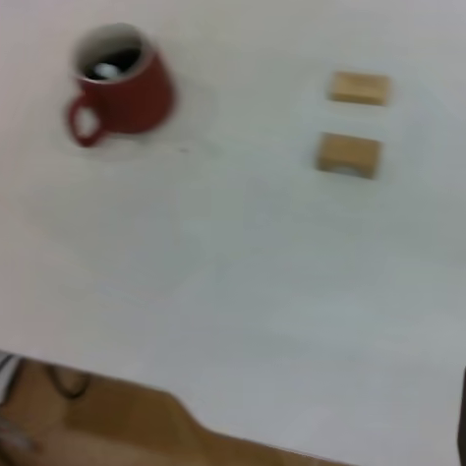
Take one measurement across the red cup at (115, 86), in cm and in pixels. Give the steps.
Actual size ~ 10.9 cm
Edges: (99, 27), (128, 132)
Apparent size = sqrt((128 - 99)**2 + (132 - 27)**2) = 109 px
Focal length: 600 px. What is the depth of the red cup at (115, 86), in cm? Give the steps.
Distance from the camera = focal length * actual size / apparent size = 600 * 10.9 / 109 = 60.0 cm
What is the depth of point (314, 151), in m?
0.63
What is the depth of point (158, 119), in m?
0.64
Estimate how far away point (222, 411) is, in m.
0.52
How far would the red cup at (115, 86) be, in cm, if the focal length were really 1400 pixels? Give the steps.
Distance from the camera = focal length * actual size / apparent size = 1400 * 10.9 / 109 = 140.0 cm
